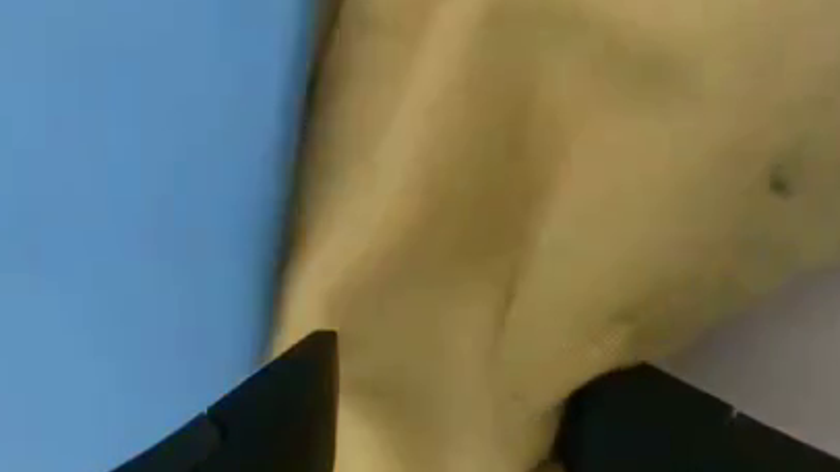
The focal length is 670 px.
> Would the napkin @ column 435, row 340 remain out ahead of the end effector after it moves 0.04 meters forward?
No.
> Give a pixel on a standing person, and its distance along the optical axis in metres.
The camera can't see the standing person from here.
